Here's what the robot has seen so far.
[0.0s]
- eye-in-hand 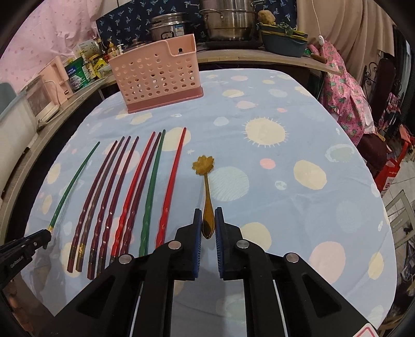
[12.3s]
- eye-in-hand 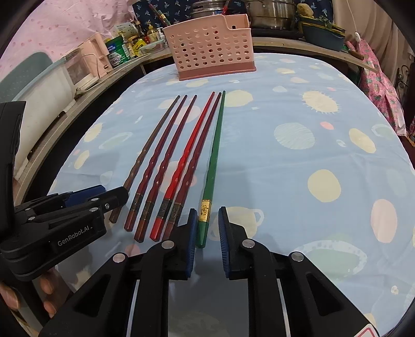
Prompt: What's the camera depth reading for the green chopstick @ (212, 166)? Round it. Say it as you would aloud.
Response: sixteen centimetres

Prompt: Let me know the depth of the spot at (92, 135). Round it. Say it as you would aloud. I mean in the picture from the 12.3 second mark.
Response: twenty-nine centimetres

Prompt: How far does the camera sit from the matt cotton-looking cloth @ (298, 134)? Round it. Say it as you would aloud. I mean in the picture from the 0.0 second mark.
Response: twenty-one centimetres

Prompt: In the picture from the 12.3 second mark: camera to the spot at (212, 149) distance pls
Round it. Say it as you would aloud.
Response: seventeen centimetres

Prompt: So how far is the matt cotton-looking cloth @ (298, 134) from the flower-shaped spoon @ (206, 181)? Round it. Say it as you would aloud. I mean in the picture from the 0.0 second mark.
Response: sixteen centimetres

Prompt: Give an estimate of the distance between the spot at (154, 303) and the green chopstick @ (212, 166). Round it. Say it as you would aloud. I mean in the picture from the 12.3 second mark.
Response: thirteen centimetres

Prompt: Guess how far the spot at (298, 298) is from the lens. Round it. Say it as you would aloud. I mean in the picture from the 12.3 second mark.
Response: four centimetres

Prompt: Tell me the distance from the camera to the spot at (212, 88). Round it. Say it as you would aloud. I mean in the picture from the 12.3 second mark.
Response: twenty-seven centimetres

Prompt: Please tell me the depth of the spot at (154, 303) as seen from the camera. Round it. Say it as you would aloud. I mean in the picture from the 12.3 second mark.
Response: four centimetres

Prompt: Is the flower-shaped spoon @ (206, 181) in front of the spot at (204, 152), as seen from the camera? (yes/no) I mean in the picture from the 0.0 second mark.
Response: yes

